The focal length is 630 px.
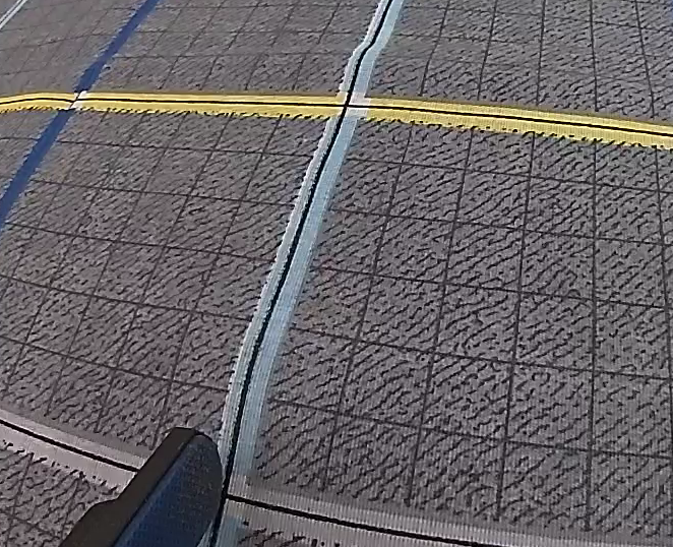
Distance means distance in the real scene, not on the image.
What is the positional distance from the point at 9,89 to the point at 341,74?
0.144 m

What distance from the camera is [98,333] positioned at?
146 millimetres

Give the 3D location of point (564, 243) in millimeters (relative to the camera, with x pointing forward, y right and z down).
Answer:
(134, 51, -7)

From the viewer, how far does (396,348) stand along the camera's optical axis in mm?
128

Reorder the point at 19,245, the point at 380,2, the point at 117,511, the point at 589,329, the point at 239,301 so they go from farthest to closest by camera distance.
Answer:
1. the point at 380,2
2. the point at 19,245
3. the point at 239,301
4. the point at 589,329
5. the point at 117,511

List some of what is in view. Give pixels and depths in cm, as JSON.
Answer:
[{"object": "plaid table", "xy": [490, 173], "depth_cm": 15.0}]

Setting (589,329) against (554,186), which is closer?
(589,329)

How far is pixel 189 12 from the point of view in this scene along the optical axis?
8.85 inches

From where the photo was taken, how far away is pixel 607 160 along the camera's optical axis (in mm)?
146

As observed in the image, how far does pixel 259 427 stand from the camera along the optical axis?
0.124 m

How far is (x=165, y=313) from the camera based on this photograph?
0.476 ft

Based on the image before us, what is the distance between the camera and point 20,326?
6.00 inches

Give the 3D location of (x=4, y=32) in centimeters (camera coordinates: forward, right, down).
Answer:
(26.1, -17.0, -11.2)

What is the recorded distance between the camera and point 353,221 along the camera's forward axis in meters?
0.149

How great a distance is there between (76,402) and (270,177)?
7.5 cm

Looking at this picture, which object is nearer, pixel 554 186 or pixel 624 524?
pixel 624 524

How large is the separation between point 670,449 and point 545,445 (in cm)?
2.4
